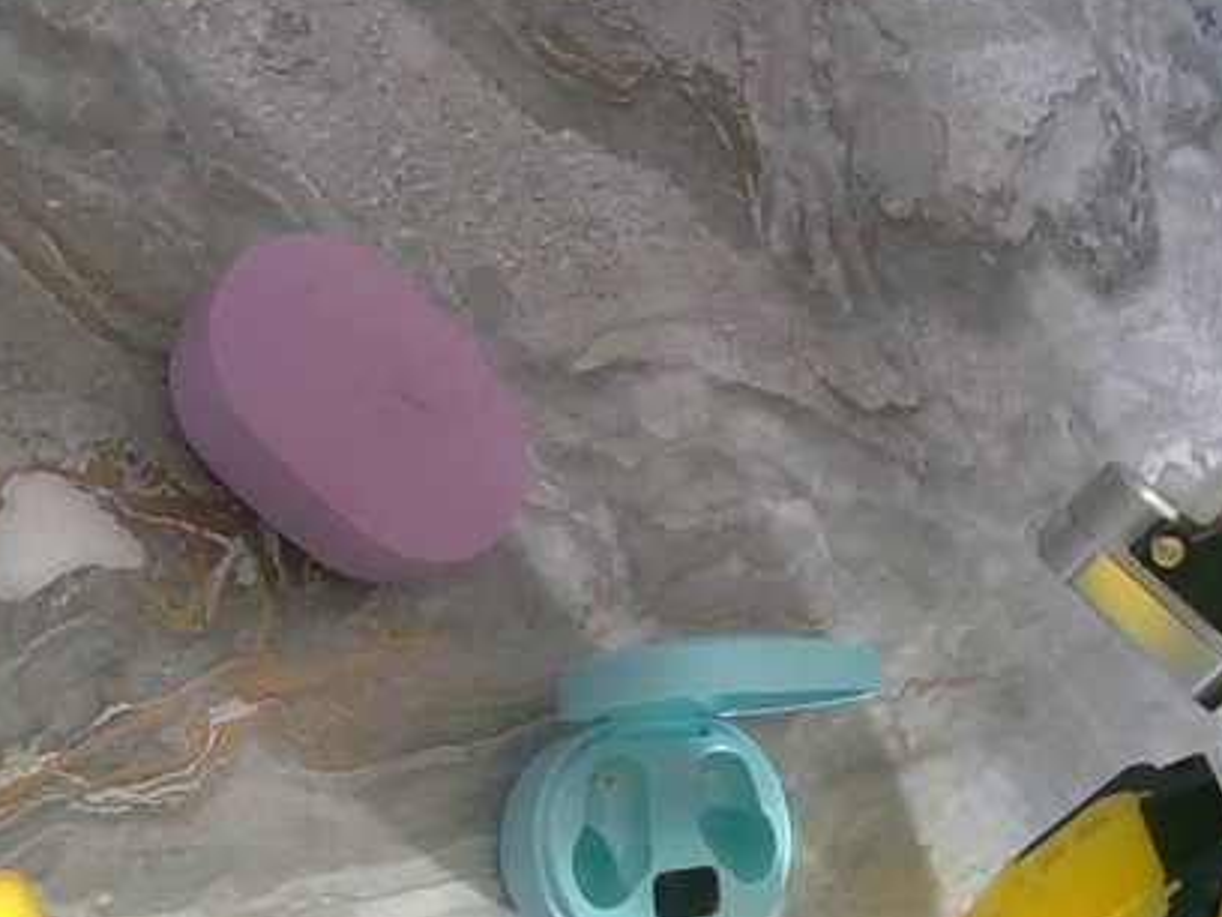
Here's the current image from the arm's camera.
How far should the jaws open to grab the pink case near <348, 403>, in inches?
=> 2.2 in
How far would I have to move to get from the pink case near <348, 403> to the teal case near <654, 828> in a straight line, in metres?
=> 0.089 m
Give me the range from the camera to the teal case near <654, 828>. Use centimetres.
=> 20.3 cm
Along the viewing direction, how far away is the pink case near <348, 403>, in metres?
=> 0.177 m
